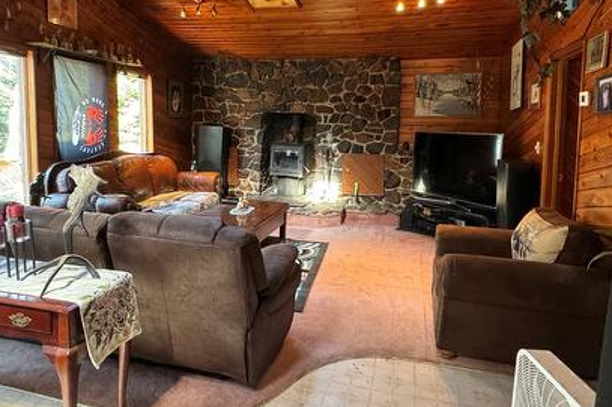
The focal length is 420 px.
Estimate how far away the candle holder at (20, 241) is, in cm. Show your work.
Edges: (16, 203), (22, 279)
Physical size ≈ 34.2 cm
Size in pixels = √((22 − 16)² + (279 − 203)²) = 76 px
Distance from the camera = focal length × physical size / size in pixels = 420 × 34.2 / 76 = 189.0 cm
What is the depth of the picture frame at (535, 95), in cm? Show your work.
Edges: (535, 82), (534, 105)
Physical size ≈ 21.9 cm
Size in pixels = √((535 − 534)² + (105 − 82)²) = 23 px
Distance from the camera = focal length × physical size / size in pixels = 420 × 21.9 / 23 = 399.9 cm
